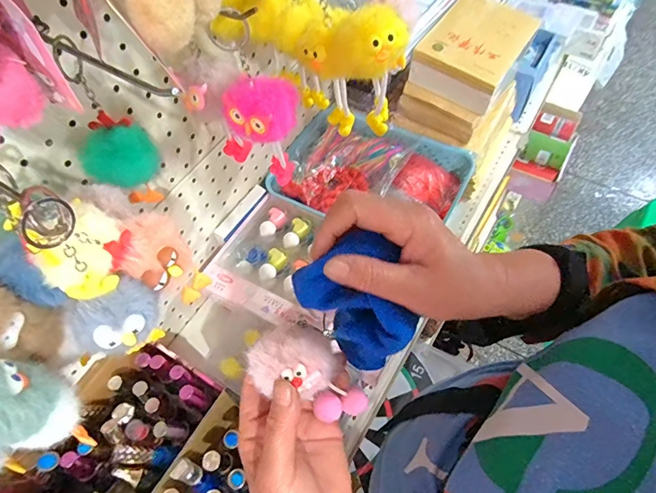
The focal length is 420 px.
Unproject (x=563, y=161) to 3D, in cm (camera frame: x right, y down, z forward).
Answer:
(51.0, -18.2, 89.8)

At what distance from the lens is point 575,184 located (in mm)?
1594

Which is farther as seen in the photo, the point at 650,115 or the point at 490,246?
the point at 650,115

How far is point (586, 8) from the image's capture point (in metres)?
0.81

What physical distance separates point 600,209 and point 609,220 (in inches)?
2.14

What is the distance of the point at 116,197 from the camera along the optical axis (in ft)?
1.08

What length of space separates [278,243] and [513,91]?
475 millimetres

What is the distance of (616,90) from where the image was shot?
1826mm

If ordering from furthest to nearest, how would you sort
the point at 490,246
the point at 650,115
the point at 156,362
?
the point at 650,115 → the point at 490,246 → the point at 156,362

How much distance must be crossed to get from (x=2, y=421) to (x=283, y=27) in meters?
0.36

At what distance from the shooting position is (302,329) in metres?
0.29

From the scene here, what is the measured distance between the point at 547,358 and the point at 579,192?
1549mm

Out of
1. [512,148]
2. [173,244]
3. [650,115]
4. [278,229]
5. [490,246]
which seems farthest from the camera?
[650,115]

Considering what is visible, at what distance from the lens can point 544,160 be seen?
3.010 ft

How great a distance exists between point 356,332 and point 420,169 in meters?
0.41

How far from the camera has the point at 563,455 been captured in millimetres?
224

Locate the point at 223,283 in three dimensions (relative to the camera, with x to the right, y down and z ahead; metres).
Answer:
(-0.136, 0.049, 0.551)

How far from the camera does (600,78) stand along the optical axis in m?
1.19

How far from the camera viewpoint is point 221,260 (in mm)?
568

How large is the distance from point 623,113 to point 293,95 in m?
1.98

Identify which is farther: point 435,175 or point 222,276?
point 435,175

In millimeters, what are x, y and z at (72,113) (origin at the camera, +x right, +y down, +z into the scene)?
(-212, -109, 362)
